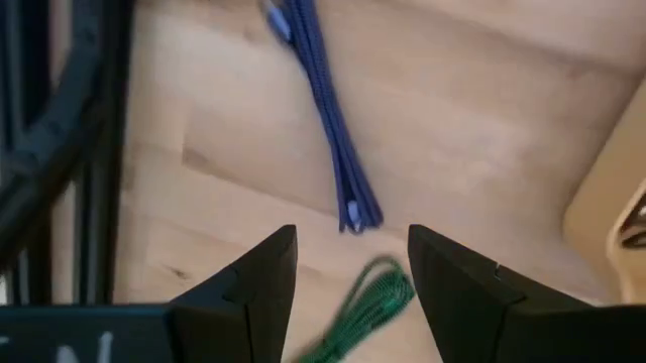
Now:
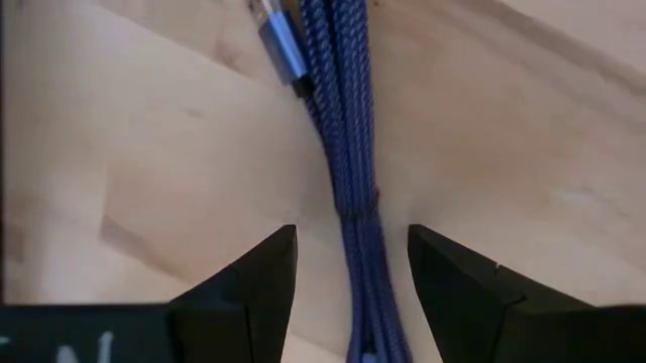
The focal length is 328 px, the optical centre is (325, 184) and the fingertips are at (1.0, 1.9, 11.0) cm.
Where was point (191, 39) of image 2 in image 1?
[231, 29]
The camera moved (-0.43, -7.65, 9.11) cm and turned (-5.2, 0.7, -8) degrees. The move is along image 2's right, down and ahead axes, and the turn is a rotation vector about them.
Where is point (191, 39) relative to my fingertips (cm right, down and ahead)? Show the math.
In image 1: (231, 29)
Lens distortion: small
Without the rotation = (231, 29) rotated by (5.2, -0.7, 8) degrees = (248, -22)
Shift in y = -22 - 39 = -61 px
Pixels from centre = -22 - 184 = -206 px
Depth = (focal length * move down - pixels from centre * move ahead) / shift = (328 * (-7.65) - (-206) * 9.11) / (-61) = (-2509.2 - (-1876.66)) / (-61) = -632.54 / (-61) = 10.4 cm
Right of the camera = (x - centre x) * depth / focal length = (191 - 325) * 10.4 / 328 = -4.2 cm
Down from the camera = (y - centre y) * depth / focal length = (39 - 184) * 10.4 / 328 = -4.6 cm
From the fingertips = (right, down, depth) - fingertips = (-4.2, -4.6, 10.4) - (1.0, 1.9, 11.0) = (-5.2, -6.5, -0.6) cm
Would the fingertips close on that exact spot? no
